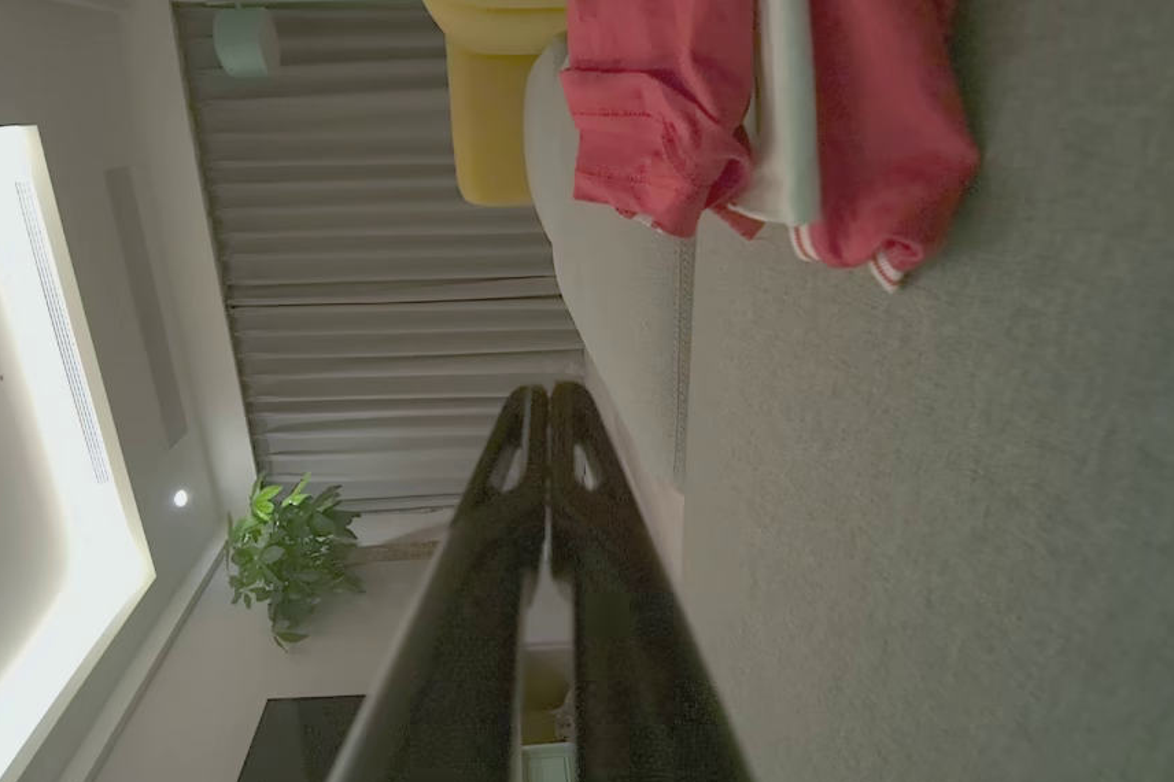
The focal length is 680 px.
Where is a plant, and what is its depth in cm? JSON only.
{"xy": [288, 545], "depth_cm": 329.9}
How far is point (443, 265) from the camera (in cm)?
378.4
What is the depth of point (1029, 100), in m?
0.136
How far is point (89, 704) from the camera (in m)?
2.836
